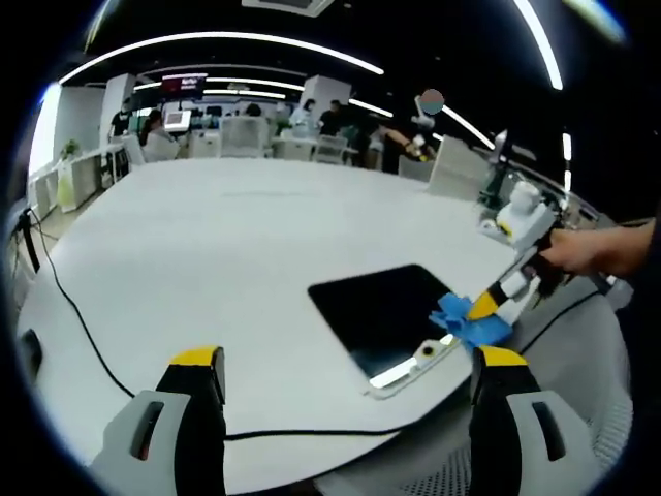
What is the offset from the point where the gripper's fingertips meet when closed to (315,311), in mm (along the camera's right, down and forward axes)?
(-28, 18, 123)

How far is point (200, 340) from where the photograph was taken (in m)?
0.171

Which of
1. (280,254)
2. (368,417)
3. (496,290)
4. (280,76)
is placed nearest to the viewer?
(368,417)

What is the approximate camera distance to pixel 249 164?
87.7 centimetres

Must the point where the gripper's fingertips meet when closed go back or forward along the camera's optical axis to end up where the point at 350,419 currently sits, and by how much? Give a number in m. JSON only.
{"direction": "forward", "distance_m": 0.021}

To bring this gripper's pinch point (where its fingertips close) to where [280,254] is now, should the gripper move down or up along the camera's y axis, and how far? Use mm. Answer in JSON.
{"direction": "up", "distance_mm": 47}

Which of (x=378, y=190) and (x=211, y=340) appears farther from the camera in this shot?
(x=378, y=190)

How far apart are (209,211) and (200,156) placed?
262.2cm

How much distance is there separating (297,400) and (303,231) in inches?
12.27

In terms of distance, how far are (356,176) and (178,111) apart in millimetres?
2625

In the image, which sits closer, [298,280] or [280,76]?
[298,280]

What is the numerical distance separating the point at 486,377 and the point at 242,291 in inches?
10.01

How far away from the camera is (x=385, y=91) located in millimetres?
3111

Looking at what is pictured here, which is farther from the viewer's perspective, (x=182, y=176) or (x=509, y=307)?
(x=182, y=176)

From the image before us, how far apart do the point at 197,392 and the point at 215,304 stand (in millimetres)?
181

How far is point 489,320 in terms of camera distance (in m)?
0.233

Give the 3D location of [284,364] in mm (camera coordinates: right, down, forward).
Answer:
(-53, 103, 180)

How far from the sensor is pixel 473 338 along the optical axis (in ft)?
0.737

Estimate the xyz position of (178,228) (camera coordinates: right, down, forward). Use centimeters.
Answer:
(-30.1, -4.3, 32.1)

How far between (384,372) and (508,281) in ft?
0.604

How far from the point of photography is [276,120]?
9.200 ft

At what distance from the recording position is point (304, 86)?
3.015 meters

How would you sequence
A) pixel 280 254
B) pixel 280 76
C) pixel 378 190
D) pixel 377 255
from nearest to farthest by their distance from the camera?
pixel 280 254 < pixel 377 255 < pixel 378 190 < pixel 280 76

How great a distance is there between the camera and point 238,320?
0.679 feet

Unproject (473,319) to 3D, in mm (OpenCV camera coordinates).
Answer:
(178, 91, 248)

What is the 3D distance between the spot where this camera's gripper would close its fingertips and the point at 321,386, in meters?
0.083

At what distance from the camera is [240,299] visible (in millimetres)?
233
